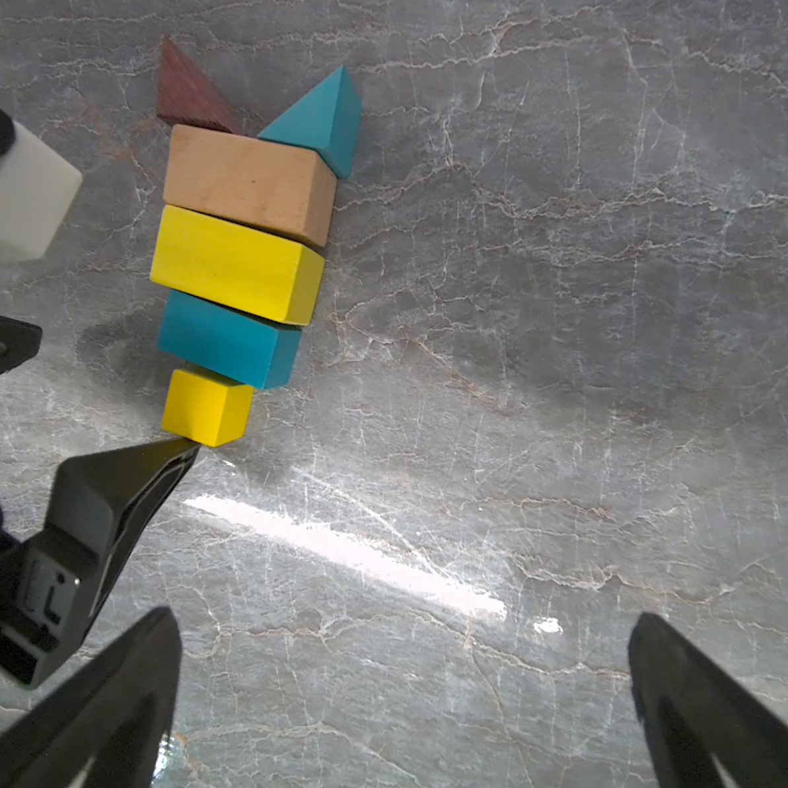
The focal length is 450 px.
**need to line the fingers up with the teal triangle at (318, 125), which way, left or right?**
left

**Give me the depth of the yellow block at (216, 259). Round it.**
18 cm

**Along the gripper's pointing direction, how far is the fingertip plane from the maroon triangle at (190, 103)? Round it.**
14 cm

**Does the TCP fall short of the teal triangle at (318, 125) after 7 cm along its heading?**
yes

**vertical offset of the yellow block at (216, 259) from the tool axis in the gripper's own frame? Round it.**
5 cm up

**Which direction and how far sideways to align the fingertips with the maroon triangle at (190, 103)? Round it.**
8 cm to the left

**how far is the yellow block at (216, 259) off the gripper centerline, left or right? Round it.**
7 cm to the left

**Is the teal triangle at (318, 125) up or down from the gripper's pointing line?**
up

